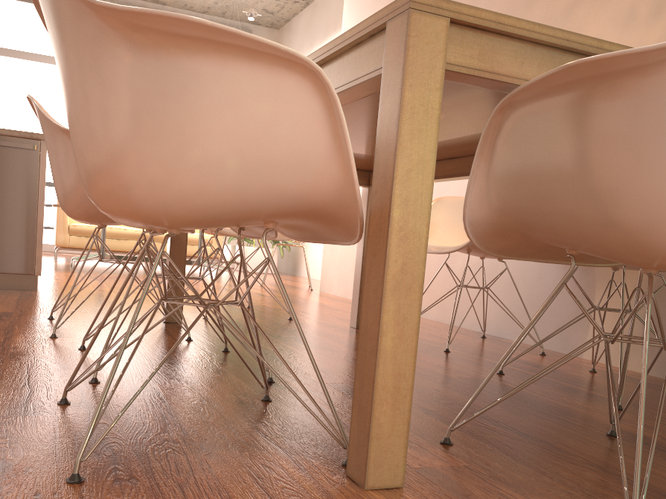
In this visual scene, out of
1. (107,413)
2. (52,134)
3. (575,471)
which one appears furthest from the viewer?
(52,134)

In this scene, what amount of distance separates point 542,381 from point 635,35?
157 cm

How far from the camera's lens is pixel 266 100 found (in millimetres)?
1074

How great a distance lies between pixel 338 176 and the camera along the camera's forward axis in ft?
3.71

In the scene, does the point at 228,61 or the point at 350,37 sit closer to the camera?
the point at 228,61

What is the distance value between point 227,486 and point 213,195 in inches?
19.0

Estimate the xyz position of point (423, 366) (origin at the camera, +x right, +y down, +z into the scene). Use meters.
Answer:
(0.32, 0.42, 2.34)

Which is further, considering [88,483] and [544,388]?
[544,388]

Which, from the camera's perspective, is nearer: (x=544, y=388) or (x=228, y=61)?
(x=228, y=61)

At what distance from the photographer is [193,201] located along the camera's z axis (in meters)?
1.11

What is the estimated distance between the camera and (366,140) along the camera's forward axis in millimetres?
2364

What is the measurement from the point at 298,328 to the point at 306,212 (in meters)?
0.22

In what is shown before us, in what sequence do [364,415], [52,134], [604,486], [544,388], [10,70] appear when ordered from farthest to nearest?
[10,70], [52,134], [544,388], [604,486], [364,415]

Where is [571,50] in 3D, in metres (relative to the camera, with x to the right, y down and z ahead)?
(0.43, -0.35, 1.22)

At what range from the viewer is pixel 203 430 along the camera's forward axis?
133 centimetres

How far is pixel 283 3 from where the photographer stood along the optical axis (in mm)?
8561

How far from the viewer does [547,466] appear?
130 cm

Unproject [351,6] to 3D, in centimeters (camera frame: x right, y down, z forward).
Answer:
(15, -198, 557)

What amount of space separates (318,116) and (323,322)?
7.92 ft

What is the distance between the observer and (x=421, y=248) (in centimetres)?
110

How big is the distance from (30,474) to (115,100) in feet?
2.01

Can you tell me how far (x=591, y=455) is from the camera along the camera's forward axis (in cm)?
141

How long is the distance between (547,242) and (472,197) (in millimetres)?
169
